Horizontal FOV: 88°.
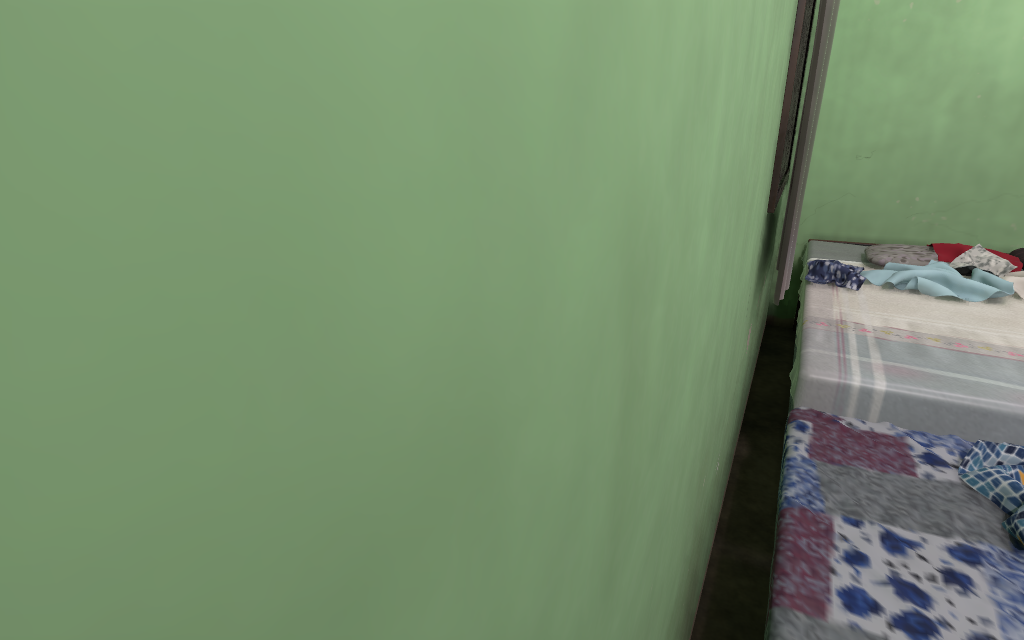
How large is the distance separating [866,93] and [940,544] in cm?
270.9

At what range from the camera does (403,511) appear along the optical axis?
155mm

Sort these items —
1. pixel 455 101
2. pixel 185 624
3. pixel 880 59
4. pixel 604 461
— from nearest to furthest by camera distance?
pixel 185 624 < pixel 455 101 < pixel 604 461 < pixel 880 59

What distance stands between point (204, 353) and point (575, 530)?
26.7 cm

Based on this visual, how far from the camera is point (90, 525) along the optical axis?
82 millimetres

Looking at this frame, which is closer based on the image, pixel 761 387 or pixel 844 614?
pixel 844 614

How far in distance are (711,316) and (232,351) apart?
29.22 inches

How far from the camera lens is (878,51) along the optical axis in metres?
2.825

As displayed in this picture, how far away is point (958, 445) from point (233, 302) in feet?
5.851

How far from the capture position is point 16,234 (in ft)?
0.226

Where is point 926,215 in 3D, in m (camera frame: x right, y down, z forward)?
(2.290, -0.577, 2.957)

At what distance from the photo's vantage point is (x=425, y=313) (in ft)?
0.493

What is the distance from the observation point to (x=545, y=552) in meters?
0.273

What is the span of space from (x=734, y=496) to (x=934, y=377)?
30.01 inches

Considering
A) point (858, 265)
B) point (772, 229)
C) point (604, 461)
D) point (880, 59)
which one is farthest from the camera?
point (880, 59)

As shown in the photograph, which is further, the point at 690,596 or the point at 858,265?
the point at 858,265

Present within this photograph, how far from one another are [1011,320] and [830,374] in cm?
95.0

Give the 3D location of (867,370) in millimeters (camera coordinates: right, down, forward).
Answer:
(1065, 151, 1604)

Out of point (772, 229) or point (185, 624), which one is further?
point (772, 229)

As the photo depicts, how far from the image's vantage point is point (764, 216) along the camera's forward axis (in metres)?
1.557

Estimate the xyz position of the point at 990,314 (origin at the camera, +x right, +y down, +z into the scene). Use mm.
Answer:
(1789, -21, 2000)

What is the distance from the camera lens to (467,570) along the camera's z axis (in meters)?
0.198

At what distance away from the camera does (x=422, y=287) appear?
147 millimetres
